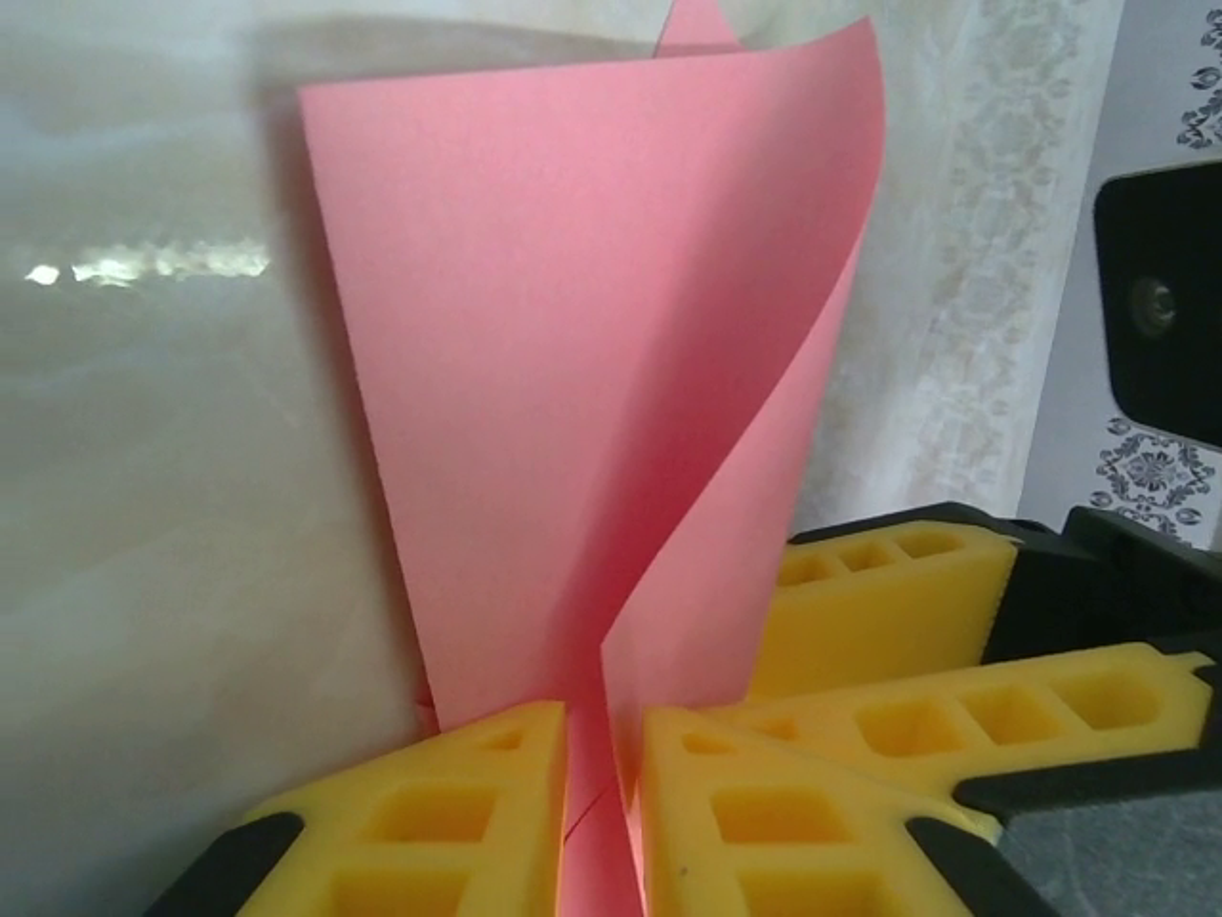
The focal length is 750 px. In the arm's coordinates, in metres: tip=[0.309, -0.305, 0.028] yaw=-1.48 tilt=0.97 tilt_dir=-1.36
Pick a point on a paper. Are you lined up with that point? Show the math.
Paper: pixel (596, 258)
Spot straight below the gripper: (531, 704)
Error right in the picture ≈ 0.009 m
Error up in the picture ≈ 0.056 m
Picture right, in the arm's axes = (cos(yaw), sin(yaw)) = (cos(-1.48), sin(-1.48)) = (0.091, -0.996)
Picture up, in the arm's axes = (-sin(yaw), cos(yaw)) = (0.996, 0.091)
Move = error right × picture right + error up × picture up = 0.009 × (0.091, -0.996) + 0.056 × (0.996, 0.091) = (0.057, -0.004) m
Goal = tip + move = (0.309, -0.305) + (0.057, -0.004) = (0.366, -0.309) m
Distance to move = √(0.057² + (-0.004)²) = 0.057 m
Lined up (within 0.02 m)? 0.057 ≥ 0.02, so no
